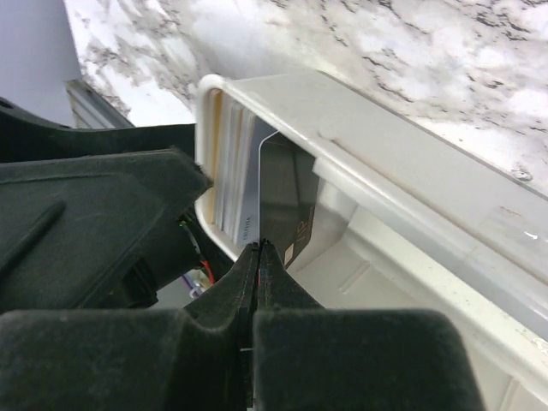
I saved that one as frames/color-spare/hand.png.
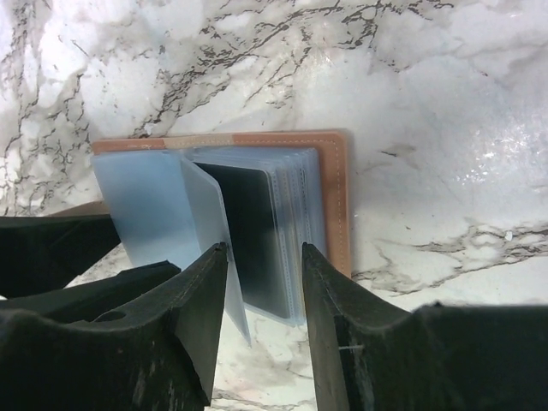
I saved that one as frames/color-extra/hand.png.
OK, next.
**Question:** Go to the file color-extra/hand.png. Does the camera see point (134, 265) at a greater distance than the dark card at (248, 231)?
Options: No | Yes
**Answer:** Yes

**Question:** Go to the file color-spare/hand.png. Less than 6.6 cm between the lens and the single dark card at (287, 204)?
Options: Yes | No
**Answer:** No

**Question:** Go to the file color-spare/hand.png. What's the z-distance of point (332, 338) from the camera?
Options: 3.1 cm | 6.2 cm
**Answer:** 3.1 cm

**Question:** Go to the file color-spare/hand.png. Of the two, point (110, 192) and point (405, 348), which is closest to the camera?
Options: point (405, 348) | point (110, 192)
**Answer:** point (405, 348)

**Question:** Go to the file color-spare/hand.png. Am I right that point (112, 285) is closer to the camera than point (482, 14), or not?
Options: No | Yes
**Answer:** Yes

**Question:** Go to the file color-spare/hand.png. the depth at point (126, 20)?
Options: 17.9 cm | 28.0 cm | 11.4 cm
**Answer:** 28.0 cm

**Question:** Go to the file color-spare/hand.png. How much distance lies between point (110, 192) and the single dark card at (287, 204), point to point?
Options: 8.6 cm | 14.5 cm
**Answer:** 8.6 cm

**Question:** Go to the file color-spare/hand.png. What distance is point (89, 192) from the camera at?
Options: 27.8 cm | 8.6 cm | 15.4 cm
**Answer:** 8.6 cm

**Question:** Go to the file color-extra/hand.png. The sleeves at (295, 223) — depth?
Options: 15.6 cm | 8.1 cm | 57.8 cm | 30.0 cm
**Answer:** 15.6 cm

